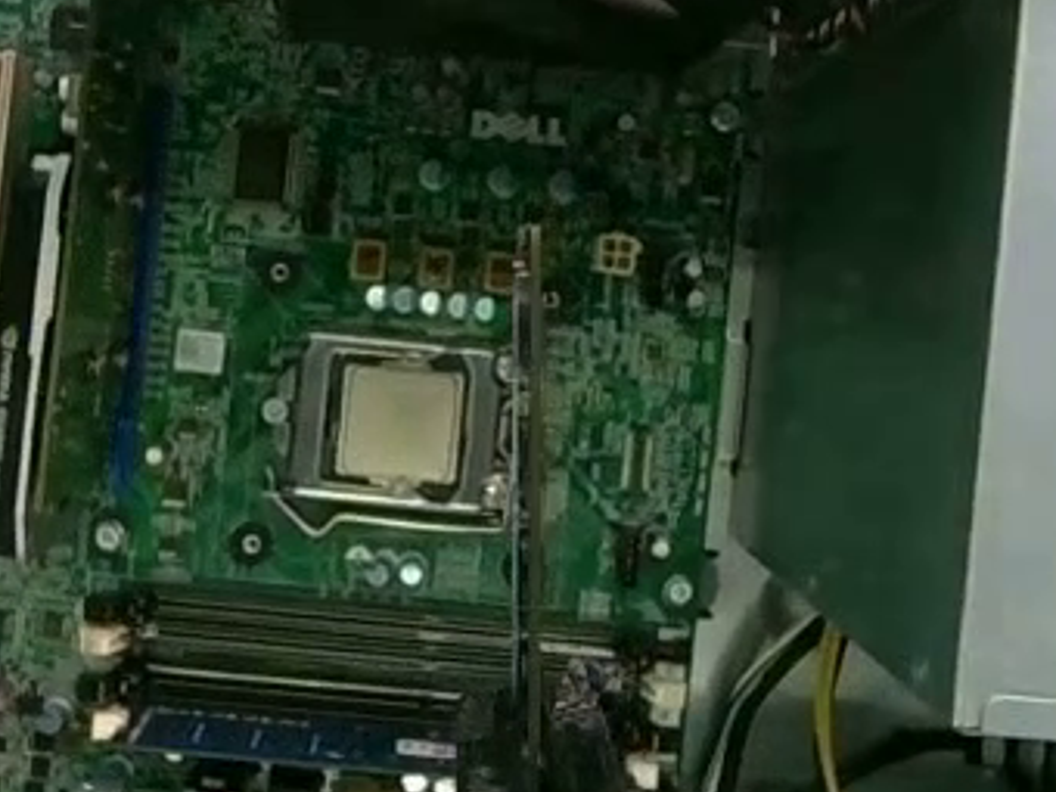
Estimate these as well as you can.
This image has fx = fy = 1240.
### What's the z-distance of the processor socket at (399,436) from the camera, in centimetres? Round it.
about 33 centimetres

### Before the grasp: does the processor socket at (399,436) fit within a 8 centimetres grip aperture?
yes

